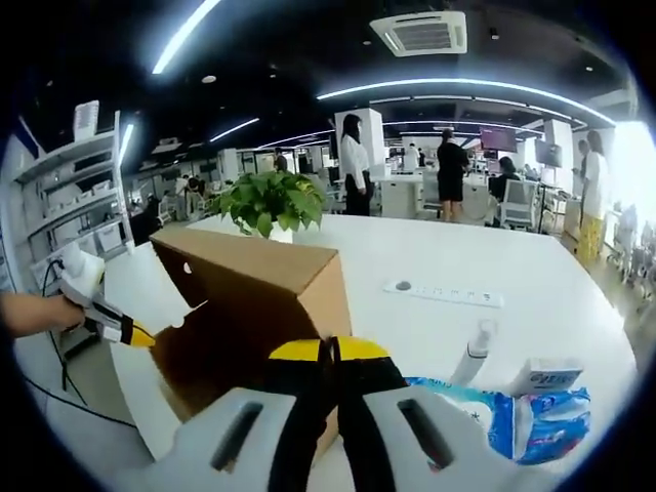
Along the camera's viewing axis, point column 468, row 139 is 421.3 cm out.
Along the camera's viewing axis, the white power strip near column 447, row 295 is 42.6 cm out.
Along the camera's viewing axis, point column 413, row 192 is 302.1 cm out.
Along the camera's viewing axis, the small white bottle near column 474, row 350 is 18.8 cm out.
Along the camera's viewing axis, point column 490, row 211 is 230.4 cm out.
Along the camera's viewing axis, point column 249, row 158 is 540.1 cm out.
